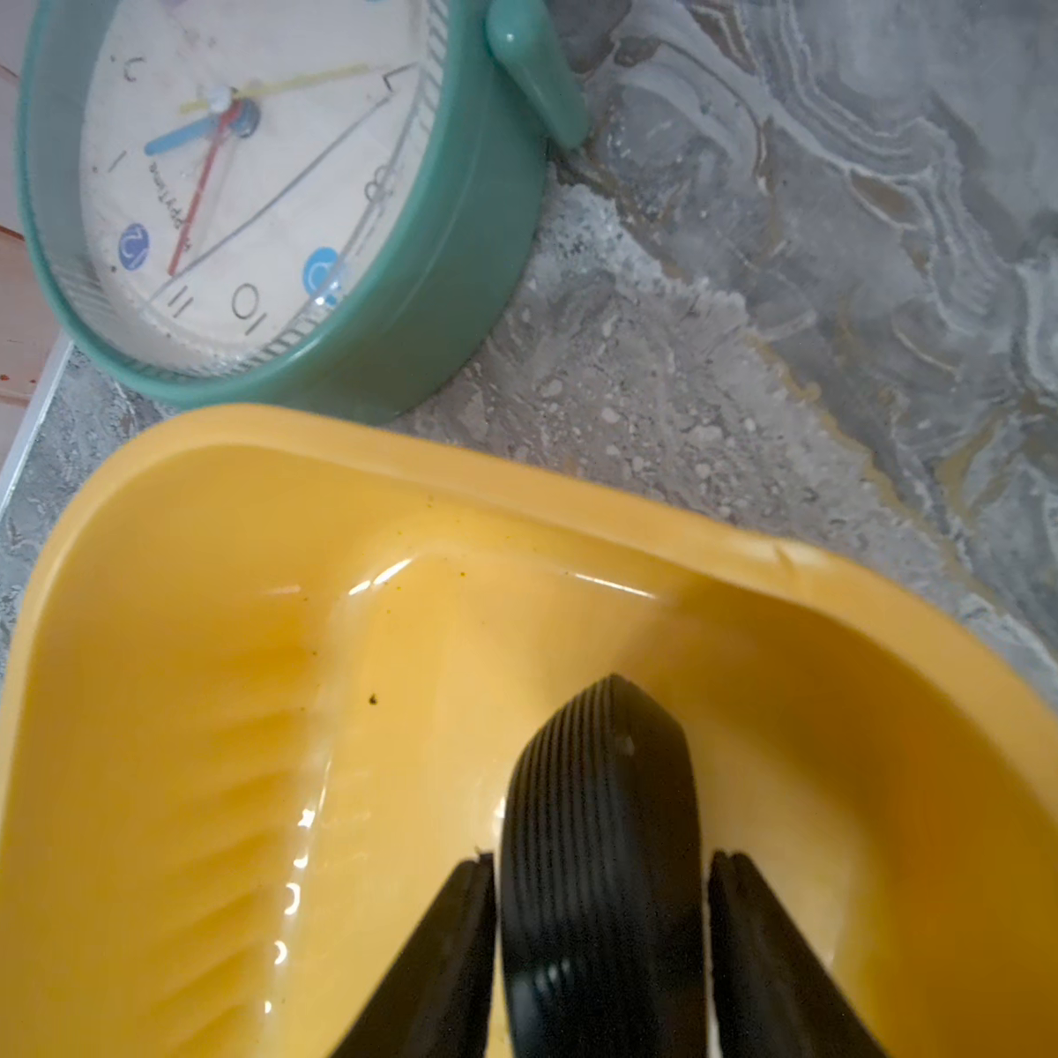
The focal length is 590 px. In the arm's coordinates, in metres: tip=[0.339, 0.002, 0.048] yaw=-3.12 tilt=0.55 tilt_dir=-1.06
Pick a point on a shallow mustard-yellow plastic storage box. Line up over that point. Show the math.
Shallow mustard-yellow plastic storage box: at (319, 604)
Going straight down, the gripper lands at: (601, 876)
Gap right in the image ~ -0.082 m
Gap up in the image ~ 0.037 m
Image right, in the arm's axes = (cos(yaw), sin(yaw)) = (cos(-3.12), sin(-3.12)) = (-1.000, -0.022)
Image up, in the arm's axes = (-sin(yaw), cos(yaw)) = (0.022, -1.000)
Move = gap right * image right + gap up * image up = -0.082 * (-1.000, -0.022) + 0.037 * (0.022, -1.000) = (0.083, -0.035) m
Target = tip + move = (0.339, 0.002) + (0.083, -0.035) = (0.422, -0.033) m
Length of the move = sqrt(0.083**2 + (-0.035)**2) = 0.090 m
Lined up before moving (within 0.02 m)? 0.090 >= 0.02, so no
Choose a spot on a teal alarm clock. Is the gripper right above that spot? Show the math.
Teal alarm clock: at (284, 163)
Going straight down, the gripper lands at: (601, 876)
Gap right in the image ~ -0.071 m
Gap up in the image ~ 0.127 m
Image right, in the arm's axes = (cos(yaw), sin(yaw)) = (cos(-3.12), sin(-3.12)) = (-1.000, -0.022)
Image up, in the arm's axes = (-sin(yaw), cos(yaw)) = (0.022, -1.000)
Move = gap right * image right + gap up * image up = -0.071 * (-1.000, -0.022) + 0.127 * (0.022, -1.000) = (0.074, -0.125) m
Target = tip + move = (0.339, 0.002) + (0.074, -0.125) = (0.413, -0.123) m
Length of the move = sqrt(0.074**2 + (-0.125)**2) = 0.145 m
Lined up (within 0.02 m)? 0.145 >= 0.02, so no
